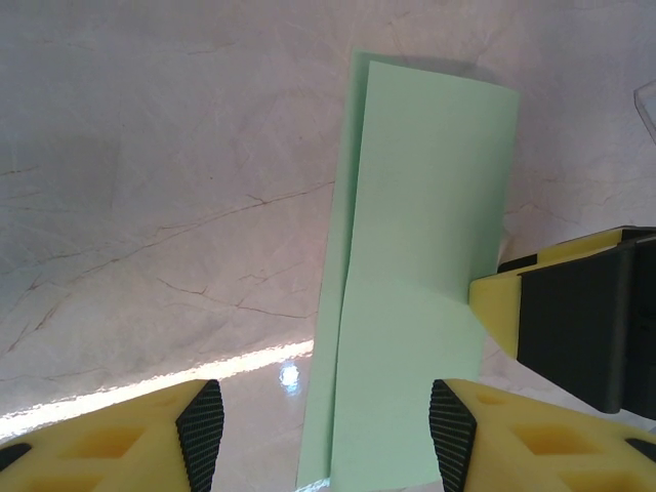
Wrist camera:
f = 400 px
What distance separates point 382,188 from the camera (centimeters)? Reply in plain English.
Seen from the camera, point 382,188 lies at a depth of 17.7 centimetres.
Distance from camera: which is greater, point 66,401 or point 358,312? Reply in plain English.
Between point 66,401 and point 358,312, the one lying at greater depth is point 358,312.
Please estimate how far point 436,296 lies from point 66,401. In centimeters, please. Reply in plain English.
Point 436,296 and point 66,401 sit about 16.2 centimetres from each other.
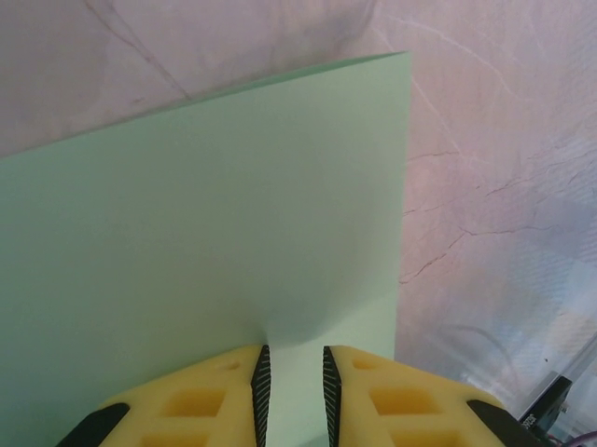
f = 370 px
What distance separates point 465,60 from the camera (centimeters)? Reply in plain English.
Seen from the camera, point 465,60 lies at a depth of 10.0 centimetres.
Distance from camera: which is greater, point 454,44 or point 43,237? Reply in plain English.
Between point 454,44 and point 43,237, the one lying at greater depth is point 454,44.
Please estimate how far point 90,29 lies from point 43,237. In centimeters, please. Reply in plain English.
Point 90,29 and point 43,237 sit about 3.1 centimetres from each other.
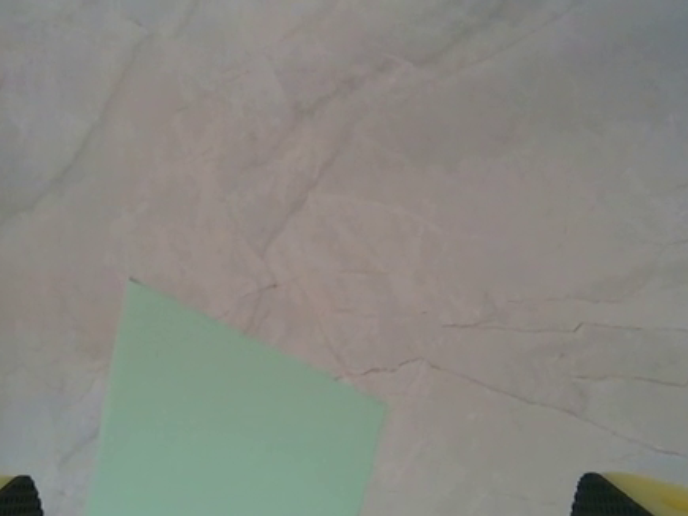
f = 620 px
What distance separates point 269,478 from the camera (centimeters)? Reply in plain English.
Seen from the camera, point 269,478 lies at a depth of 28.8 centimetres.
Distance from camera: which is greater, point 491,254 or point 344,363? Reply in plain English.
Between point 491,254 and point 344,363, the one lying at greater depth is point 344,363.
Please estimate how far point 269,478 lies from point 344,363. In centimeters, please. Reply in plain English.
Point 269,478 and point 344,363 sit about 7.2 centimetres from each other.
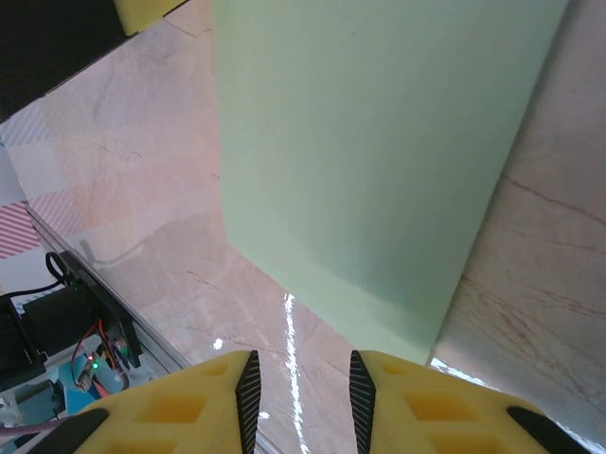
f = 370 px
What distance separates point 139,197 from the camera (centimeters)? Reply in plain English.
Seen from the camera, point 139,197 lies at a depth of 21.6 centimetres.
Distance from camera: which is greater, point 115,221 or point 185,376? Reply in plain English.
Between point 115,221 and point 185,376, the one lying at greater depth is point 115,221.
Please estimate how far point 115,221 lies from point 538,289. In centimeters, please. Reply in plain English.
Point 115,221 and point 538,289 sit about 26.7 centimetres from each other.
